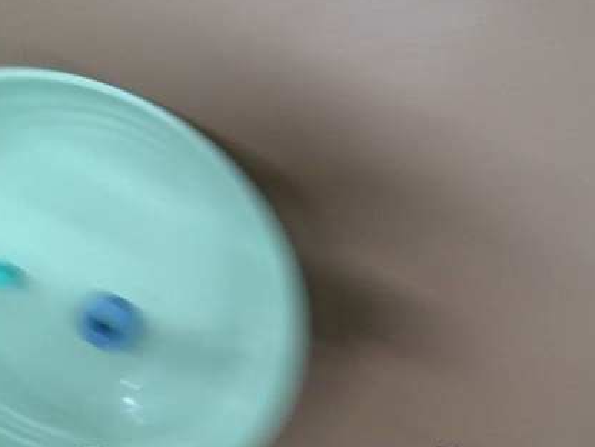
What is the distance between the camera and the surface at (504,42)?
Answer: Roughly 0.210 m.
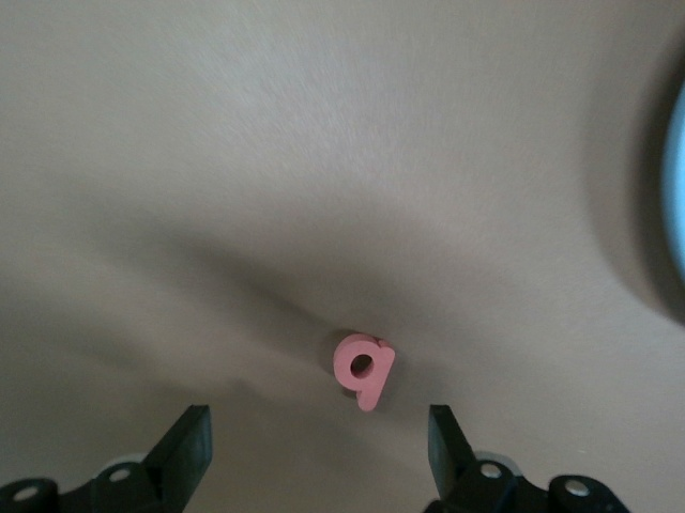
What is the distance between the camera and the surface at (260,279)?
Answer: Roughly 0.182 m.
